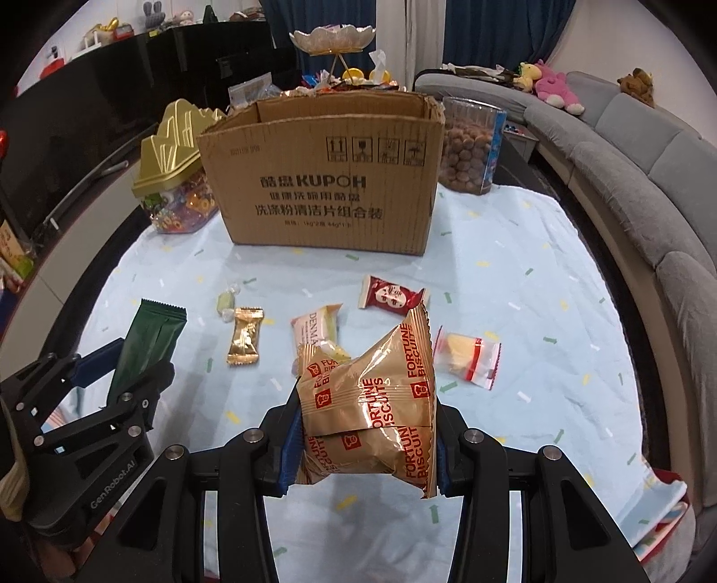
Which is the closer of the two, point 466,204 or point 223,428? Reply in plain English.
Of point 466,204 and point 223,428, the shallower in depth is point 223,428.

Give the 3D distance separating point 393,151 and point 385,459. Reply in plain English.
A straight line from point 393,151 to point 385,459 would be 21.2 cm long.

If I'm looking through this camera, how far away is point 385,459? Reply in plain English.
The z-distance from the camera to point 385,459 is 7.7 cm.

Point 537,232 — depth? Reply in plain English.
The distance from the camera to point 537,232 is 32.1 cm.

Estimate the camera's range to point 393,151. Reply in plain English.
The z-distance from the camera to point 393,151 is 19.7 cm.

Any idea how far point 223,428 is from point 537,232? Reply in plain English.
The estimated distance from point 537,232 to point 223,428 is 43.2 cm.

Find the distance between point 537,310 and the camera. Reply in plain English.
The scene depth at point 537,310 is 24.6 cm.

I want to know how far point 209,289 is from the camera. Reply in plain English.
From the viewpoint of this photo, point 209,289 is 27.4 cm away.

